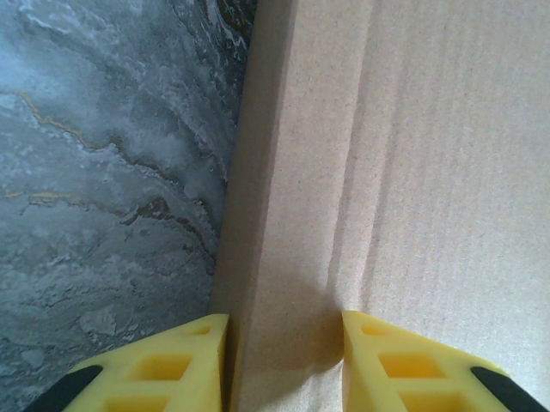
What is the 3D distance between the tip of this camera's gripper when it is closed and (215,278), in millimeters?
34

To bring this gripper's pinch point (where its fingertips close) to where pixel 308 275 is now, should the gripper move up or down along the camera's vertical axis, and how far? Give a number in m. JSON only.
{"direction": "up", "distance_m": 0.017}

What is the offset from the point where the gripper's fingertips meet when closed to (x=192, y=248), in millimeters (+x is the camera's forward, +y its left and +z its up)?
(21, 31, 21)

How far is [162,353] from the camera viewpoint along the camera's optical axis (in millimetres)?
70

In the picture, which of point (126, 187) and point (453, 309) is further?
point (453, 309)

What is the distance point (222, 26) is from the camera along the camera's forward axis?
4.55 inches

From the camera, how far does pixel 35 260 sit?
76 millimetres

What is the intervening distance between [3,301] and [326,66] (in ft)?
0.302

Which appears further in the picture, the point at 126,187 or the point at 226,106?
the point at 226,106

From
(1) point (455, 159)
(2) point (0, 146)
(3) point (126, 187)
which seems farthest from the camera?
(1) point (455, 159)

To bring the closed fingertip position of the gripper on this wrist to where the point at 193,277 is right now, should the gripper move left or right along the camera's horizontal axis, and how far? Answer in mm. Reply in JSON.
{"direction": "left", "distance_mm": 31}

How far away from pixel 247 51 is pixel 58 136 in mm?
76

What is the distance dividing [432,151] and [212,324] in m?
0.085

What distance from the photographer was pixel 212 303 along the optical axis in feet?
0.367

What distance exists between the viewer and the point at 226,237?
10.9 cm

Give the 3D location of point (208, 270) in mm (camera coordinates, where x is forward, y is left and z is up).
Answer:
(121, 25, -23)

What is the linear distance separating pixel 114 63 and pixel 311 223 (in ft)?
0.215

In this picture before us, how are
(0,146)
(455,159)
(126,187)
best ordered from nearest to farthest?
(0,146), (126,187), (455,159)

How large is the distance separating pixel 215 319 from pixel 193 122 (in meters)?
0.062

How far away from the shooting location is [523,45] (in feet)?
0.421

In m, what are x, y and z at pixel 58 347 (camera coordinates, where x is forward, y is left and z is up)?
(0.081, 0.054, -0.034)

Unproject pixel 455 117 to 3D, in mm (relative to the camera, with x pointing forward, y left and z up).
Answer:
(113, -59, 30)

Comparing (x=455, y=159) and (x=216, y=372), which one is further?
(x=455, y=159)

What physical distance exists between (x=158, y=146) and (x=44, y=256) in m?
0.041

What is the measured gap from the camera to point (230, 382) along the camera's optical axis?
0.079 meters

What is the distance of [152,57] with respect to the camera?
95mm

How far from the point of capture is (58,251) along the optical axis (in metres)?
0.080
